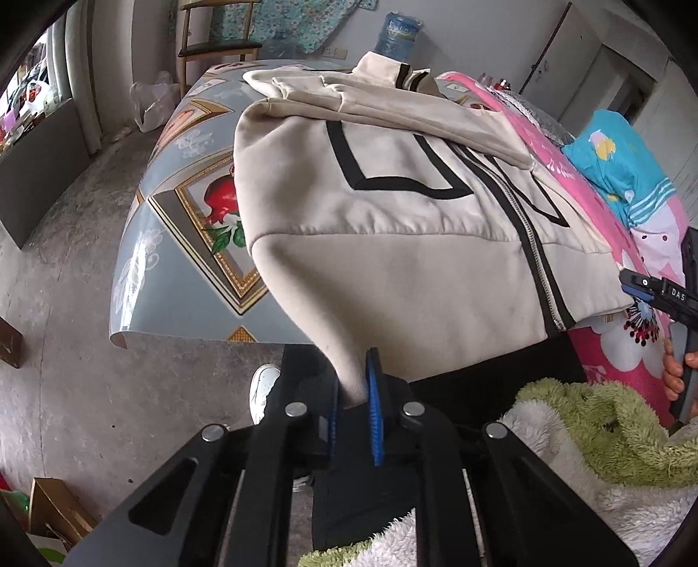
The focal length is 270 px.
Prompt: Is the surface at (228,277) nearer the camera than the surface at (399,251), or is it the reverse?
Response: the surface at (228,277)

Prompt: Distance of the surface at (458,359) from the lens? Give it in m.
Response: around 0.141 m

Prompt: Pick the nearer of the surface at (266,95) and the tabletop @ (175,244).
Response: the tabletop @ (175,244)

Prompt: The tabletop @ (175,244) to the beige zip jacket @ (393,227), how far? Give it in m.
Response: around 0.130 m

